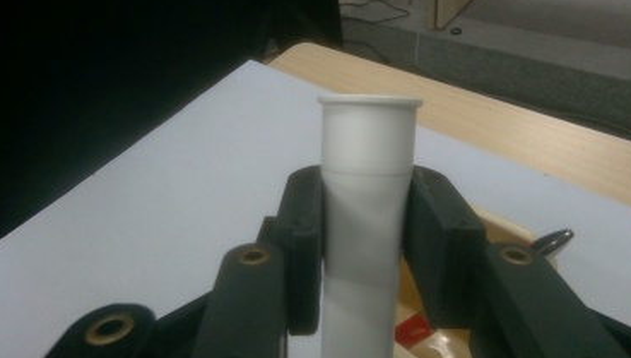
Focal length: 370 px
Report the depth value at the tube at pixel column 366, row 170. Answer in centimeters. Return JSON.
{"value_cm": 7.8}
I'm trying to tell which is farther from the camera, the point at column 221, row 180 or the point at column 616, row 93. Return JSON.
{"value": "point at column 616, row 93"}
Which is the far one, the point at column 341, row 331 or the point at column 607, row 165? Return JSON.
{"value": "point at column 607, row 165"}
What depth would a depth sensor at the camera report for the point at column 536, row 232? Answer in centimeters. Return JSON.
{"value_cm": 28.5}
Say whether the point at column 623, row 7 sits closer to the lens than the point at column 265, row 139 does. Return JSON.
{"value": false}
